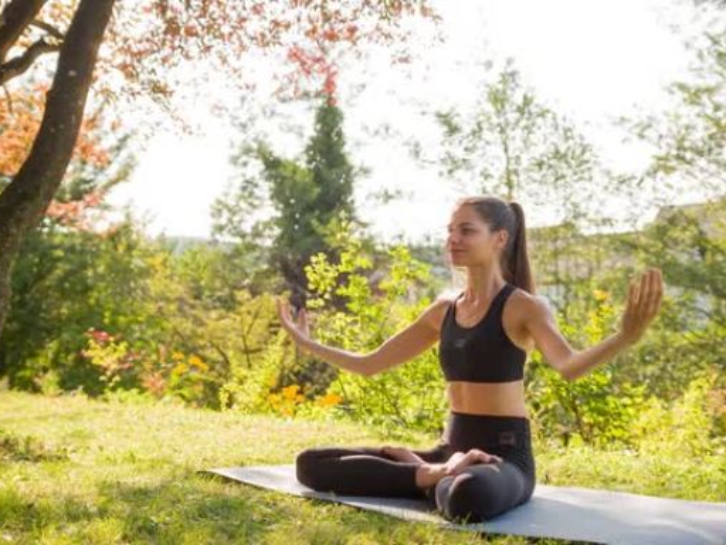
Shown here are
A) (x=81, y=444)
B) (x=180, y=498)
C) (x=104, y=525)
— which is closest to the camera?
(x=104, y=525)

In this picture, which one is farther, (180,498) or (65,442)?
(65,442)

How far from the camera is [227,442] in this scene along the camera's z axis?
19.9 feet

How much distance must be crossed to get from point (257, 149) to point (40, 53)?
20.3 meters

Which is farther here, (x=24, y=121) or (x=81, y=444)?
(x=24, y=121)

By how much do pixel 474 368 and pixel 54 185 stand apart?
2829 millimetres

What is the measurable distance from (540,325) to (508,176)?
41.1 ft

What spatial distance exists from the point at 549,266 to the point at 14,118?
1013 centimetres

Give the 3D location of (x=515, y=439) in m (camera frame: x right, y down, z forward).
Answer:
(0.62, 0.67, 3.98)

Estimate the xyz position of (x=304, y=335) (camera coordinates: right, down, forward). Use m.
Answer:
(-0.27, 0.29, 4.50)

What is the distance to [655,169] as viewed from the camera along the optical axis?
575 inches

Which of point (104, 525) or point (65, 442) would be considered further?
point (65, 442)

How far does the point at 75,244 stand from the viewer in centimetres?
1532

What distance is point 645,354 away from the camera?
580 inches

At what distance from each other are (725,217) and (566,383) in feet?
28.2

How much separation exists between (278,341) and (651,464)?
250 inches

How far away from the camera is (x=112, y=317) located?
1456 cm

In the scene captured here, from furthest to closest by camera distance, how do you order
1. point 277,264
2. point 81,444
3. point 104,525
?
point 277,264
point 81,444
point 104,525

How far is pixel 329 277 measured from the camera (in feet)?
27.1

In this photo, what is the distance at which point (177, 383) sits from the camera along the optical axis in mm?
12242

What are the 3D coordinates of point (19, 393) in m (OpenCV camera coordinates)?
(-3.91, 1.38, 11.41)

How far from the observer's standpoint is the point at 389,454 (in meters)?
4.22

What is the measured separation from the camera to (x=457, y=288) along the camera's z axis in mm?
4601
